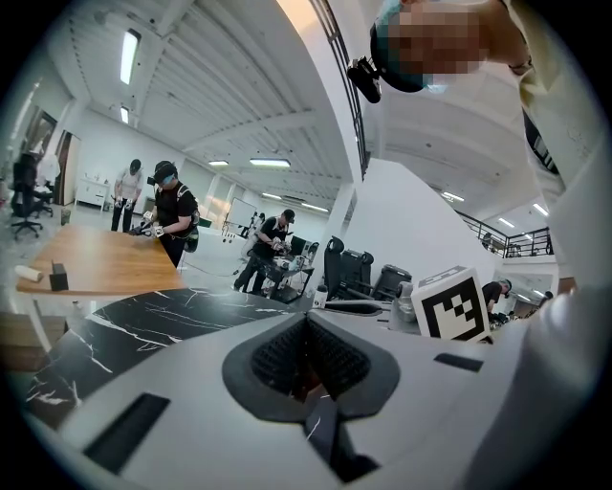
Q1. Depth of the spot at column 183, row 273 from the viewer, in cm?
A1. 226.9 centimeters.

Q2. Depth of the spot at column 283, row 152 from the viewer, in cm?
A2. 300.5 centimeters.

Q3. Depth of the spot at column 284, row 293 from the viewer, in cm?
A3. 229.7 centimeters.

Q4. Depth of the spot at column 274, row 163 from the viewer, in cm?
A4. 297.6 centimeters.

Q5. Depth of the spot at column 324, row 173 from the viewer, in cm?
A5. 341.9 centimeters.

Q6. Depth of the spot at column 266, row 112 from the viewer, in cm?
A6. 180.8 centimeters.

